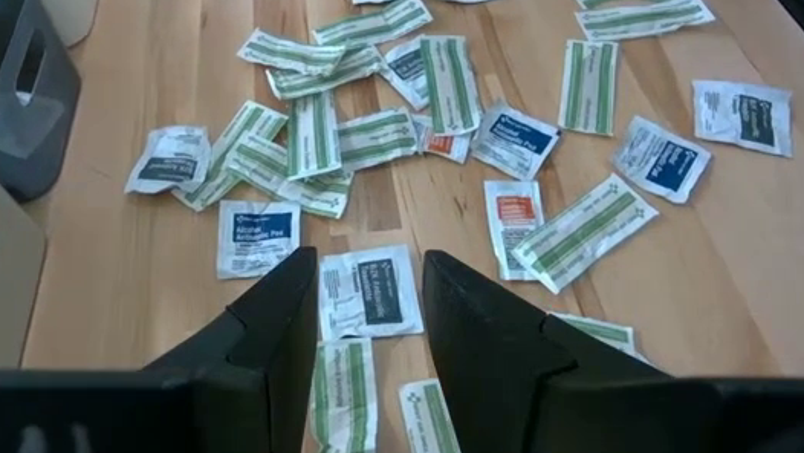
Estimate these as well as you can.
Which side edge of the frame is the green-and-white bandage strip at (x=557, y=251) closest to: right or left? Right.
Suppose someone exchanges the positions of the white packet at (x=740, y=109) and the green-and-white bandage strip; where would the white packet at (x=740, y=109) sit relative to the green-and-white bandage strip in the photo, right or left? Left.
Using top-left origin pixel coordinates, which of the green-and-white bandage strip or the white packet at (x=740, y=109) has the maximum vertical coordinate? The green-and-white bandage strip.
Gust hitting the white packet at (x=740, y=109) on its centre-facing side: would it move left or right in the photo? Right.
